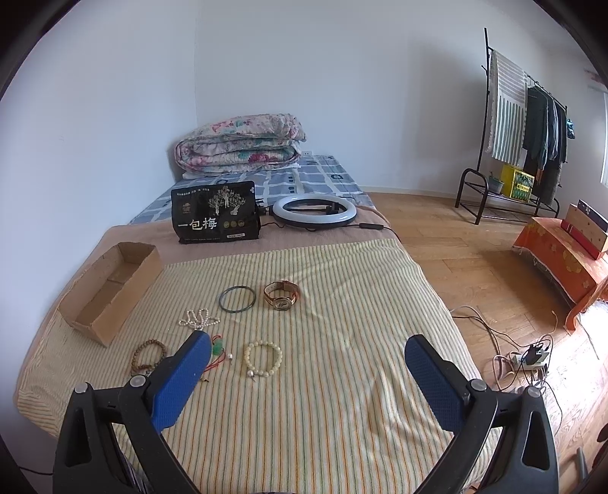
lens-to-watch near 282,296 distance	38 cm
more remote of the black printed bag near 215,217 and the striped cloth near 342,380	the black printed bag
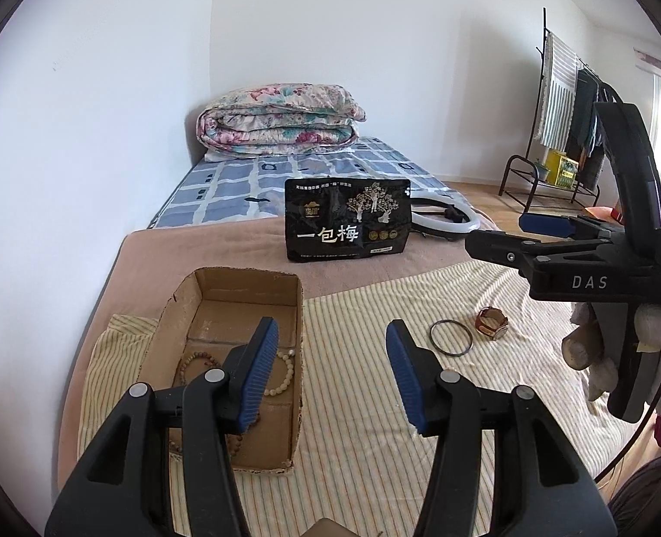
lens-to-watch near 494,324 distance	38 cm
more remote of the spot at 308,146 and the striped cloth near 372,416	the spot at 308,146
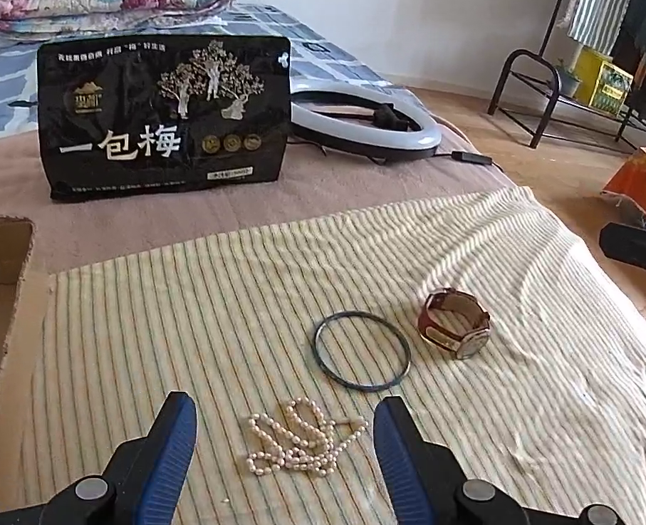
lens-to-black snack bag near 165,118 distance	36 cm
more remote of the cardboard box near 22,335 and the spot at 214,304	the spot at 214,304
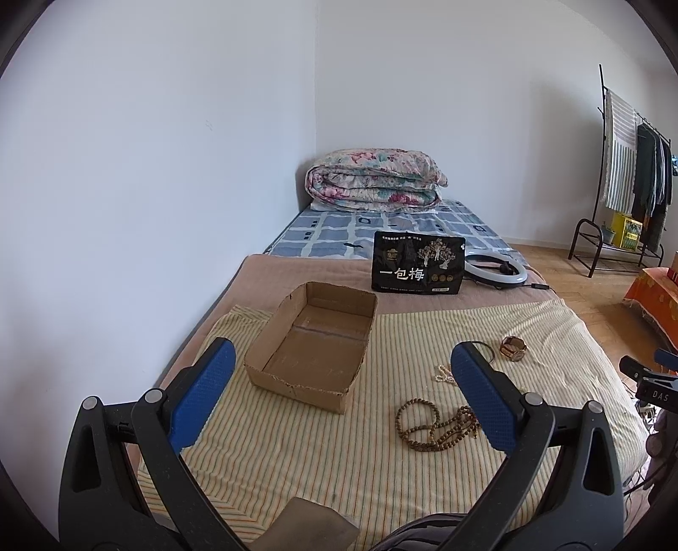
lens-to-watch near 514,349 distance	44 cm
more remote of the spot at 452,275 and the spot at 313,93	the spot at 313,93
